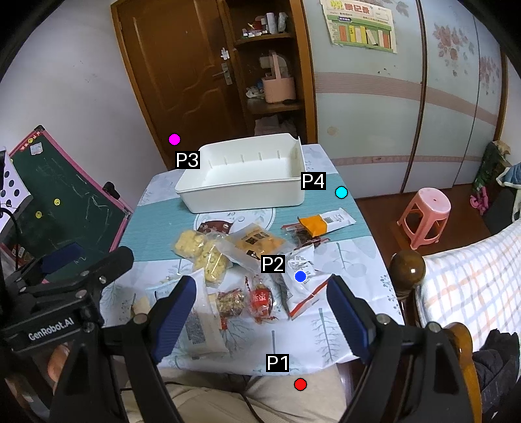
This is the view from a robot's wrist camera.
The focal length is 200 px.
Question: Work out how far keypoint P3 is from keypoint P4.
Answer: It comes to 1645 millimetres.

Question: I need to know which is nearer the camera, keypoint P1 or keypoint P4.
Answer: Keypoint P1, I think.

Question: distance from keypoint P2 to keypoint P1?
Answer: My estimate is 176 millimetres.

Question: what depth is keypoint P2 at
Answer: It's about 284 millimetres away.

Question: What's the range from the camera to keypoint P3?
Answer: Roughly 1580 millimetres.

